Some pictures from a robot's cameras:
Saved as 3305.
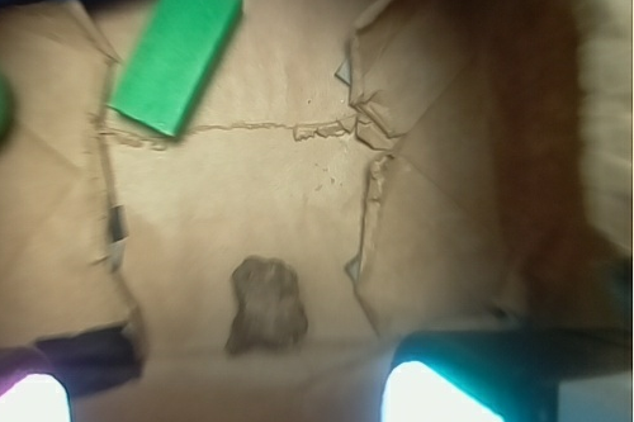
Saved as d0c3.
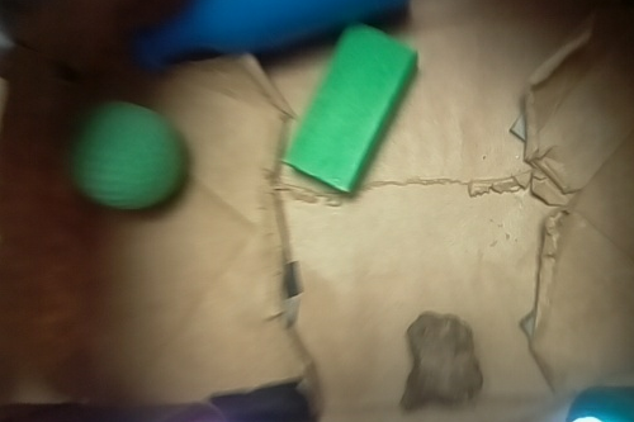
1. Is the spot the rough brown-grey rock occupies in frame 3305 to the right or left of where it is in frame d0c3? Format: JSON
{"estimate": "left"}
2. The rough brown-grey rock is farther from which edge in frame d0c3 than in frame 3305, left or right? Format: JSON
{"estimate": "left"}
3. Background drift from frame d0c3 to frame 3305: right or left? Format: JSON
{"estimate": "left"}
